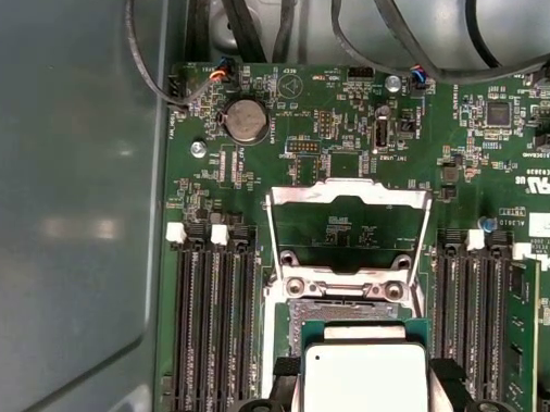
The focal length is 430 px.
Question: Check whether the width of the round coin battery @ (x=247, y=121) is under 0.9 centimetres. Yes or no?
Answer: no

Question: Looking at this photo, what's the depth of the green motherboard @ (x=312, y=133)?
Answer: about 21.1 centimetres

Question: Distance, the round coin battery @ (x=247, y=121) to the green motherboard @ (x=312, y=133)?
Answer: about 3.2 centimetres

